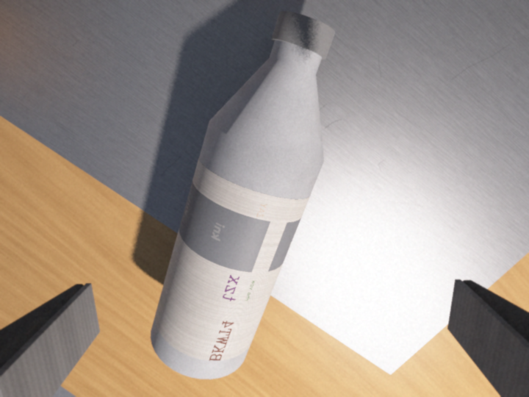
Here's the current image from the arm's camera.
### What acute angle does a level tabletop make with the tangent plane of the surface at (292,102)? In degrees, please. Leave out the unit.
30

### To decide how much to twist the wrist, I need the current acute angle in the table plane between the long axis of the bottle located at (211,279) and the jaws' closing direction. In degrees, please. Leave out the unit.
70

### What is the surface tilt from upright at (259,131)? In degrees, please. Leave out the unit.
61

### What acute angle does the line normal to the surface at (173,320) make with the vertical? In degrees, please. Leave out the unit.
34

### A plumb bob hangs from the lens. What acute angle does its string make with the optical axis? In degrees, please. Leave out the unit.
18

